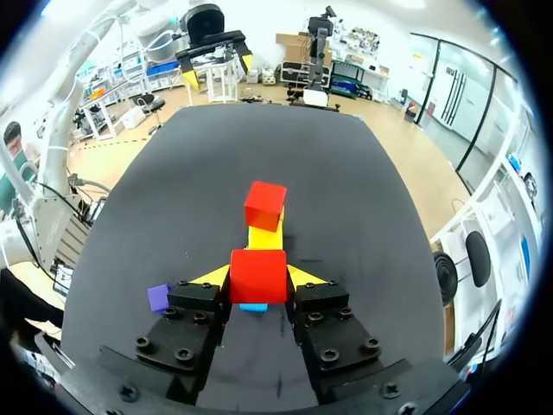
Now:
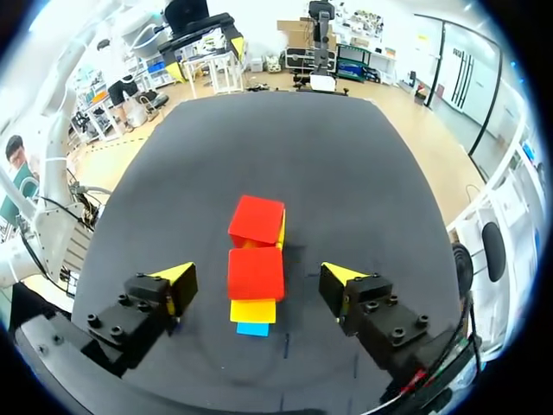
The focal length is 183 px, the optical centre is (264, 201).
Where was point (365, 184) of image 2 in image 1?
[350, 189]
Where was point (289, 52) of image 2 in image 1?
[284, 65]
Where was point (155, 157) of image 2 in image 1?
[158, 156]
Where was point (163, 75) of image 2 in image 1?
[160, 79]
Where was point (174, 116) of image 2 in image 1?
[177, 119]
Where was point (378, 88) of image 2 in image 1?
[369, 105]
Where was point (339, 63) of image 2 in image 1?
[332, 79]
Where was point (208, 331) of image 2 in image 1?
hidden
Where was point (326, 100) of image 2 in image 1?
[318, 114]
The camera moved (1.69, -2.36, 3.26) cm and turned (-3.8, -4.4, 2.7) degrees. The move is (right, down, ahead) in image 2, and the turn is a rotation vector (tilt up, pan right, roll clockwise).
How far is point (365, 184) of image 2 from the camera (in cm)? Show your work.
Match in image 1: (350, 189)
Lens distortion: too large to triangulate
Estimated depth ≈ 27.1 cm
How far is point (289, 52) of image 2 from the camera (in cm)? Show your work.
Match in image 1: (284, 65)
Lens distortion: too large to triangulate
Estimated depth ≈ 254.5 cm
